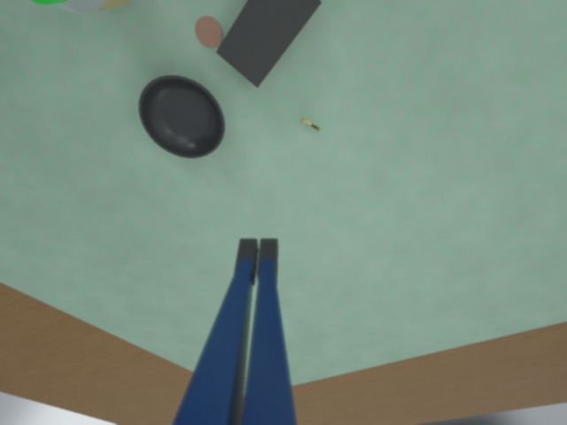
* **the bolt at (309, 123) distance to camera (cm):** 31
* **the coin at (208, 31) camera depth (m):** 0.25
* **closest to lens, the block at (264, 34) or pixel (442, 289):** block at (264, 34)
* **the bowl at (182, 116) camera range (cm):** 30
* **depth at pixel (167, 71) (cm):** 28
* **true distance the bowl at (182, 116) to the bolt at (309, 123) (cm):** 14
